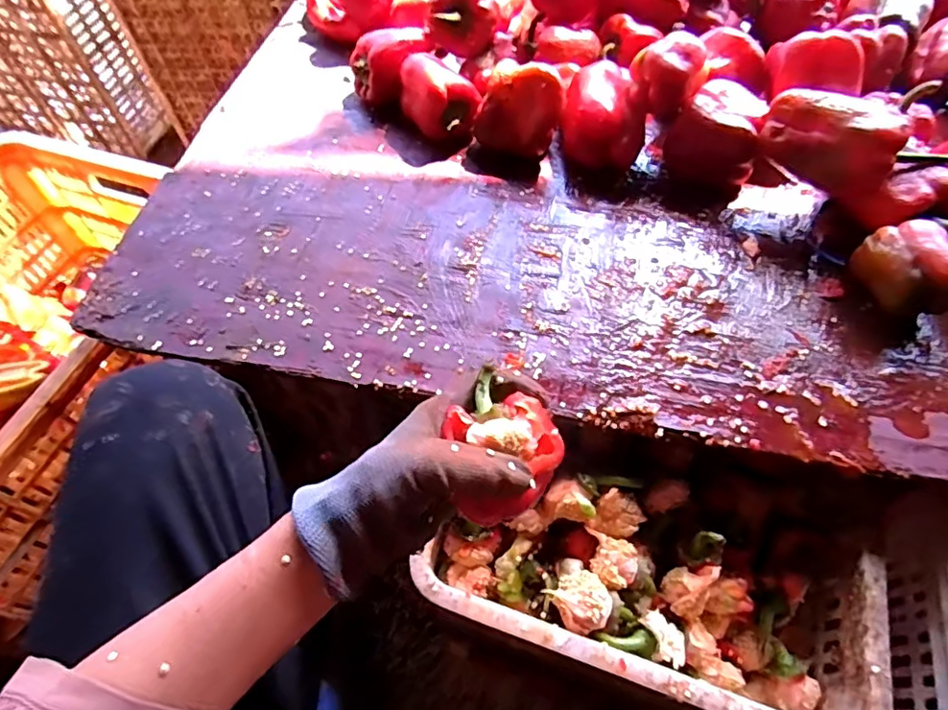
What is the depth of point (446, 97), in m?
0.564
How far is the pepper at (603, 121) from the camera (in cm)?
57.4
